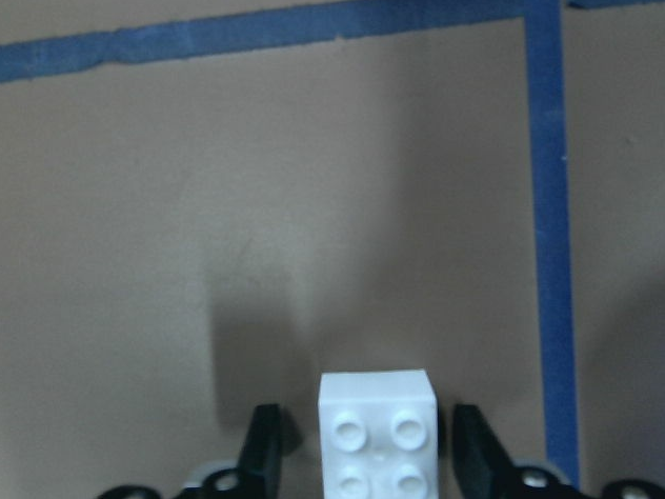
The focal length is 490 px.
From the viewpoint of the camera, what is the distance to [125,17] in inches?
5.64

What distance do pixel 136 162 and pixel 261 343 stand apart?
2.73 inches

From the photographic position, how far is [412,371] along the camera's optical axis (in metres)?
0.156

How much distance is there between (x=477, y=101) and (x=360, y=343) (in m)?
0.083

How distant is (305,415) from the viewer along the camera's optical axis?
163 mm

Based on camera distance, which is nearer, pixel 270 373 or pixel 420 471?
pixel 420 471

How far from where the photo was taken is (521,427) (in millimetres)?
161

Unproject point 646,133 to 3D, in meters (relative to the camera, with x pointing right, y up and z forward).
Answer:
(0.094, 0.035, 0.146)

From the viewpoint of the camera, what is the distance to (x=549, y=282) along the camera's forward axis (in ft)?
0.501

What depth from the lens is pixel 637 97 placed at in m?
0.144

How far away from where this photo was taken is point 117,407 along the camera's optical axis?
16.4 centimetres

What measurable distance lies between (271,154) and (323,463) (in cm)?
9.3

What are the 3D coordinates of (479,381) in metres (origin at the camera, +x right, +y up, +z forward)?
(0.048, -0.043, 0.159)

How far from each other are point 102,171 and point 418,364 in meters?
0.118

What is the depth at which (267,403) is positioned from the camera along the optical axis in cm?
16.2

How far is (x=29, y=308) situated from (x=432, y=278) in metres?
0.132

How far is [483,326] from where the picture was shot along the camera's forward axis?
0.156 m

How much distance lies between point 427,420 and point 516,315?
0.045 m

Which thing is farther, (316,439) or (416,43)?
(316,439)

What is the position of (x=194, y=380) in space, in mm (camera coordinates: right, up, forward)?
(-46, -44, 162)

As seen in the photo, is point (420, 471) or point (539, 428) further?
point (539, 428)
